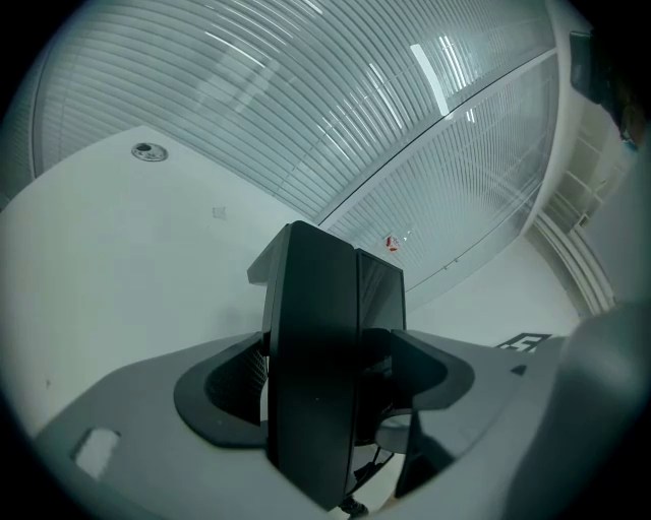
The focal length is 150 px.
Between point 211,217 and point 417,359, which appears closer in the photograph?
point 417,359

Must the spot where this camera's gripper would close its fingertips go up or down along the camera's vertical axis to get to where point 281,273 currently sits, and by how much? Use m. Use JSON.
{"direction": "up", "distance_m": 0.044}

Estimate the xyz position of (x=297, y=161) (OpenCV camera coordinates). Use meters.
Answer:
(-0.074, -0.247, 0.348)

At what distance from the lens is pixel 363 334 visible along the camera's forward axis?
0.340 ft

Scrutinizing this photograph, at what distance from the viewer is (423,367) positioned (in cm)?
6.8

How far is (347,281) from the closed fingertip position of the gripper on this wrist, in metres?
0.04

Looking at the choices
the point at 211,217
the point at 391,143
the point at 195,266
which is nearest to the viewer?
the point at 195,266

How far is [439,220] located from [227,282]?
84.5cm

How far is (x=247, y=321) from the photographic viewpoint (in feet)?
0.50

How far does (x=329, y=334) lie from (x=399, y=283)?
0.263ft

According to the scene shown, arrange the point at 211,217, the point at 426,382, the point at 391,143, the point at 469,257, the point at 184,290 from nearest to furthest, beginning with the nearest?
1. the point at 426,382
2. the point at 184,290
3. the point at 211,217
4. the point at 391,143
5. the point at 469,257

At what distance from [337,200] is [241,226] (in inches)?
12.08

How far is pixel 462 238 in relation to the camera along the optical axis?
80.7 centimetres

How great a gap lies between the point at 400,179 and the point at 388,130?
16.0 cm

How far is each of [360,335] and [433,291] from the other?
1.73m

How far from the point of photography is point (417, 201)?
20.51 inches

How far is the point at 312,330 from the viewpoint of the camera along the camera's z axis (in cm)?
8.9

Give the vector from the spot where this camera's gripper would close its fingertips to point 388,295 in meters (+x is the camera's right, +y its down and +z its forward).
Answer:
(0.044, -0.023, 0.013)

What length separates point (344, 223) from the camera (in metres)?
0.53

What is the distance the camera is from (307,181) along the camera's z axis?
39.6 centimetres

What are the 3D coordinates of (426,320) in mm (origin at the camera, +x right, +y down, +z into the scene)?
(1212, 747, 1594)

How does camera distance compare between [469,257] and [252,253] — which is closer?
[252,253]

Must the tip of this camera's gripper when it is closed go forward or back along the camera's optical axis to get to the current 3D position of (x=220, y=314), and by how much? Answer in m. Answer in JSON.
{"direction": "forward", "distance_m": 0.024}

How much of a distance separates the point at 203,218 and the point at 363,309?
0.754 ft

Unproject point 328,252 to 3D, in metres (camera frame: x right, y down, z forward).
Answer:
(0.001, -0.005, 0.107)

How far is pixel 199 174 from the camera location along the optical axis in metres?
0.21

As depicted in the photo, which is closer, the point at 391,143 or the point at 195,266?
the point at 195,266
